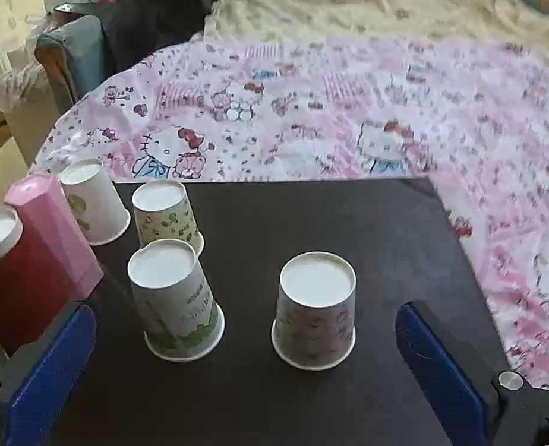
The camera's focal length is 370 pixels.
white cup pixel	[94, 201]
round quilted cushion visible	no
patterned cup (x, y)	[168, 215]
